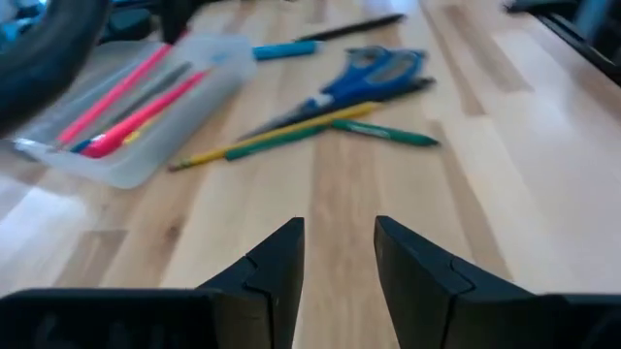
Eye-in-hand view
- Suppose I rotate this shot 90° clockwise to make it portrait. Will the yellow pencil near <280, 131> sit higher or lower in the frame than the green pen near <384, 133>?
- higher
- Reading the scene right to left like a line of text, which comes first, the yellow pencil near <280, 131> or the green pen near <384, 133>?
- the green pen
